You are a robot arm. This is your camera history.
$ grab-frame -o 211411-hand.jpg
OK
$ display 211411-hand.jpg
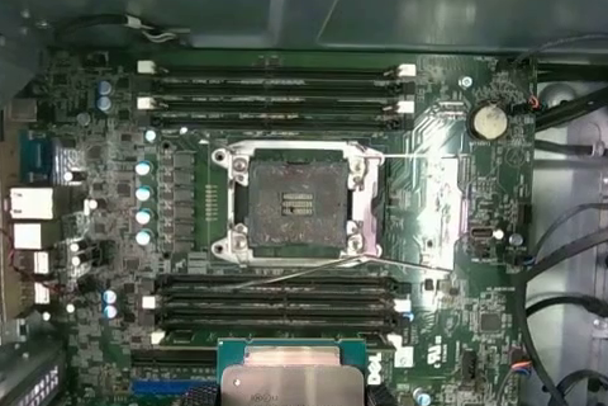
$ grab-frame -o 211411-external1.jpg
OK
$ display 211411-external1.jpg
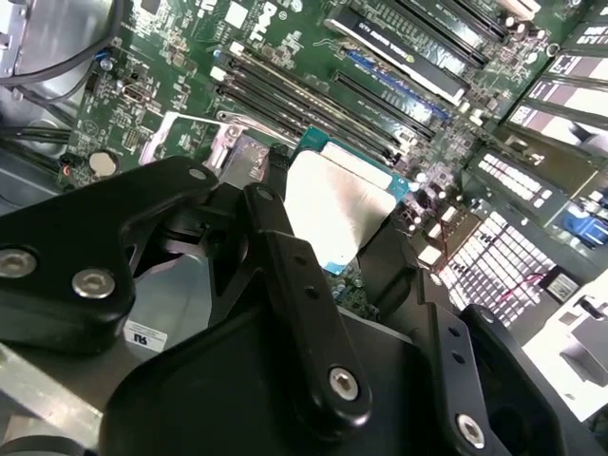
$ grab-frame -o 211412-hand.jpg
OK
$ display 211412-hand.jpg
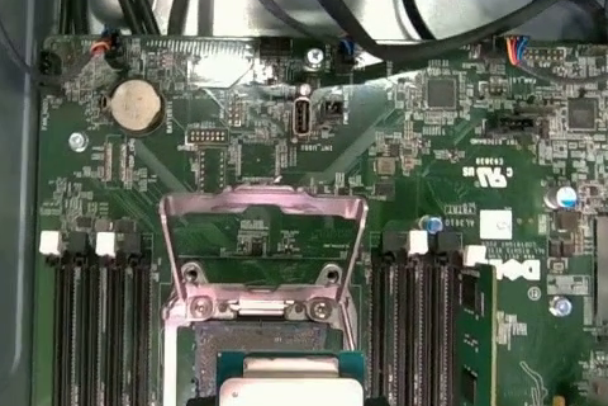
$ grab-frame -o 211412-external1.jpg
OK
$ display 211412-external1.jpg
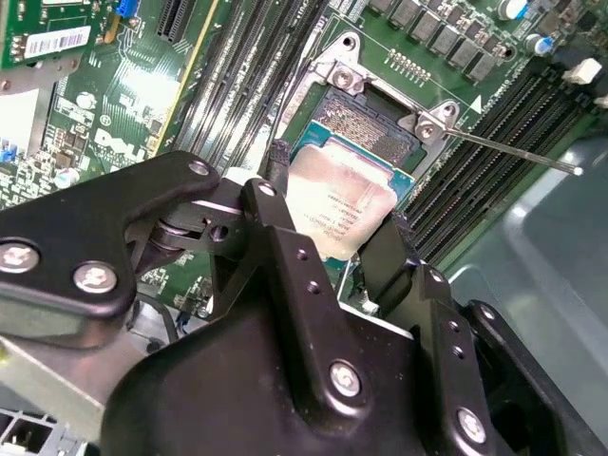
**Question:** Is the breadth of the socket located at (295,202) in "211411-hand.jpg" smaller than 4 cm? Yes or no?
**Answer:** No

